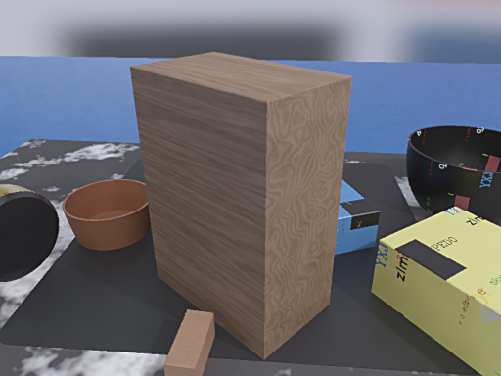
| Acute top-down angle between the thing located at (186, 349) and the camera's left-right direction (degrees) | 80 degrees |
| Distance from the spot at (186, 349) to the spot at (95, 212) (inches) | 10.1in |
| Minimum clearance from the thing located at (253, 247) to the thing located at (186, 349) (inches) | 0.3in |
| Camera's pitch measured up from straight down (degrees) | 63 degrees |
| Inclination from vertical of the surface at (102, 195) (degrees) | 10 degrees |
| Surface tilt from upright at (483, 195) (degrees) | 7 degrees |
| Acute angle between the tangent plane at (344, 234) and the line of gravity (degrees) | 0 degrees |
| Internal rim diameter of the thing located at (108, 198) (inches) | 3.5in |
